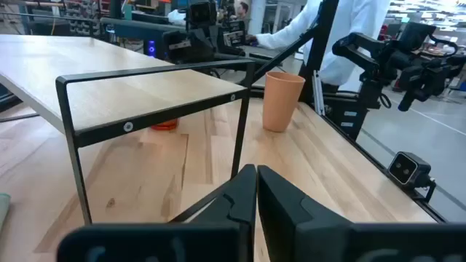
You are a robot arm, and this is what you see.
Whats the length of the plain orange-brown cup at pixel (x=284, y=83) 14.1cm
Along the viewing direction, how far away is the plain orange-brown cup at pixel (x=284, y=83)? 49.7cm
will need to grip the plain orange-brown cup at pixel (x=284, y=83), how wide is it 7.4cm
